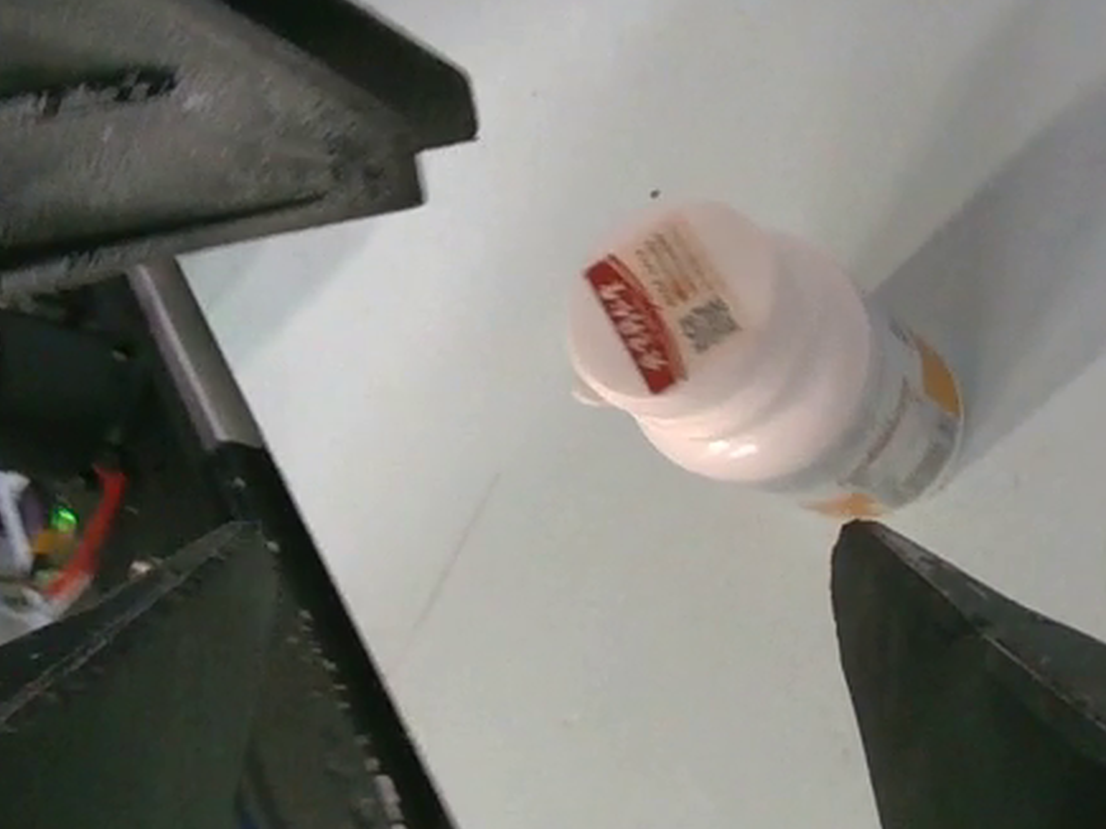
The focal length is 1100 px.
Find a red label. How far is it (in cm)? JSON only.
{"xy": [631, 311], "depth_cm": 18.9}
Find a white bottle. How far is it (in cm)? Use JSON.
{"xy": [781, 392], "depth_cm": 18.7}
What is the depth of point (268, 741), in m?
0.37
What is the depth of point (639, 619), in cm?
30.2
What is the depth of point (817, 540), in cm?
27.8
